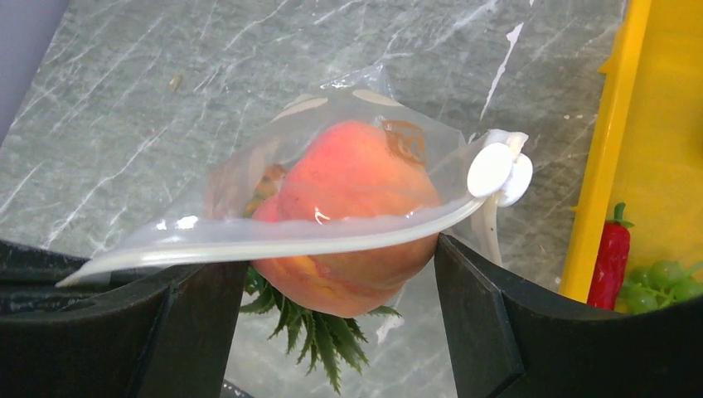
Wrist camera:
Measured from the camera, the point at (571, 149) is 0.32m away.
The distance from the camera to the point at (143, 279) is 0.10m.
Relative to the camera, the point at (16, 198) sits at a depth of 0.42m.
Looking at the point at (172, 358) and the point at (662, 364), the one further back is the point at (172, 358).
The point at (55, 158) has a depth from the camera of 0.41m.
